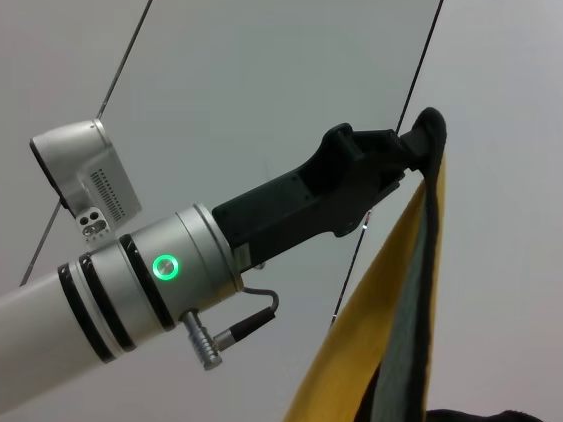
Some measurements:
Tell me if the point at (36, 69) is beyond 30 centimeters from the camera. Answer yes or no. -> yes
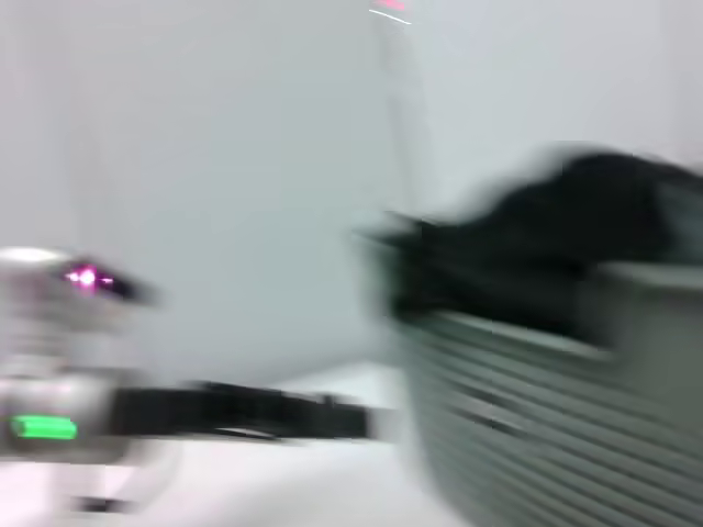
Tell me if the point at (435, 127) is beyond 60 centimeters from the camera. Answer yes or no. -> yes
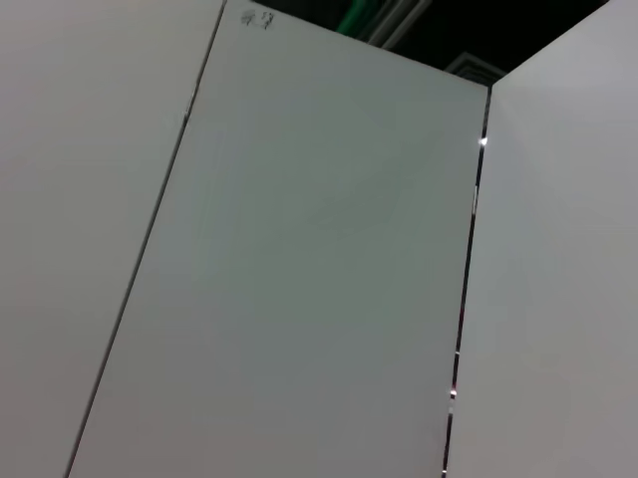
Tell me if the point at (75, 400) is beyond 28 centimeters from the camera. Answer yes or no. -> yes
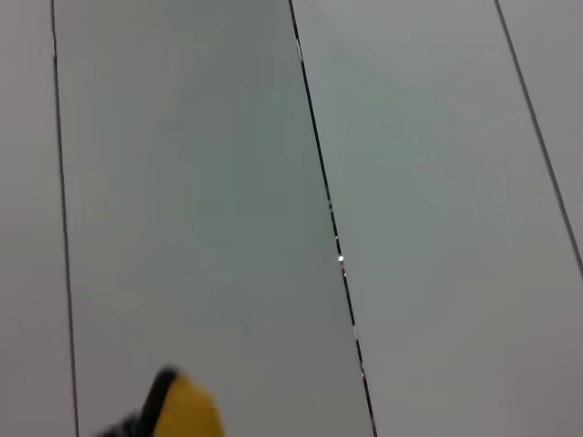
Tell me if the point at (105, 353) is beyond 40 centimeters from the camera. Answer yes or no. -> yes
